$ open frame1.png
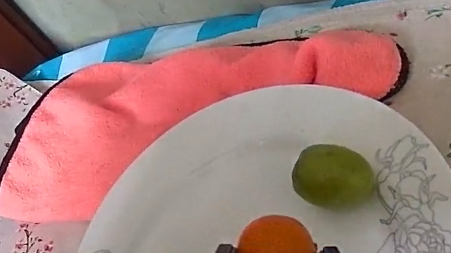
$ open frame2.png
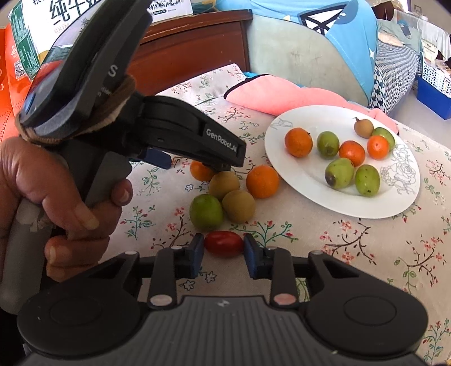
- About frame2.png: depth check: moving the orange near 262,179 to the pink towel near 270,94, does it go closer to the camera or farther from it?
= farther
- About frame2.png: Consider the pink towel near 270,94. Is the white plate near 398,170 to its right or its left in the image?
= right
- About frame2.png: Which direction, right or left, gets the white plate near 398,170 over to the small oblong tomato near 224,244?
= left
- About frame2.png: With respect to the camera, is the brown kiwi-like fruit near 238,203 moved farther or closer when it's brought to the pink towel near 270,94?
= farther
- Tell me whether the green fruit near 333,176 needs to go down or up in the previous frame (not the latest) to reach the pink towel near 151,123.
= up
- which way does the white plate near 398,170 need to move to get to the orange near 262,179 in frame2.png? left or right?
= left
